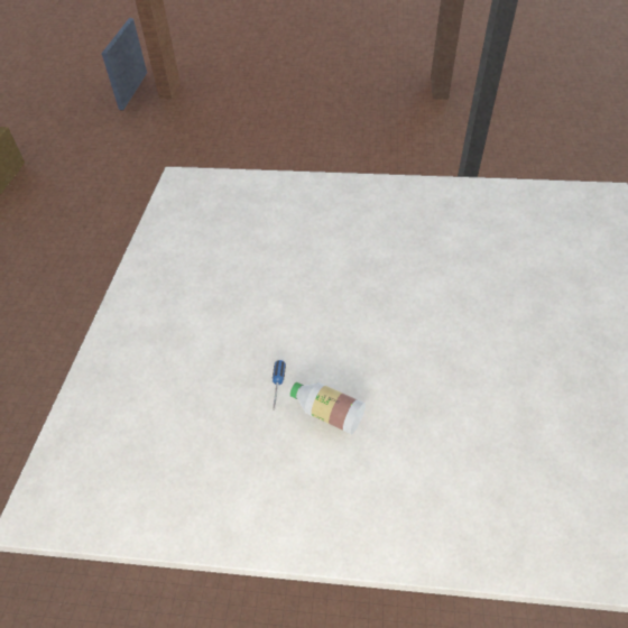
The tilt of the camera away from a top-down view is 41°.
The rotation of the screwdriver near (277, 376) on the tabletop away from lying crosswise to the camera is 86°.
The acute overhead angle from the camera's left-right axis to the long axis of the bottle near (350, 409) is 29°.
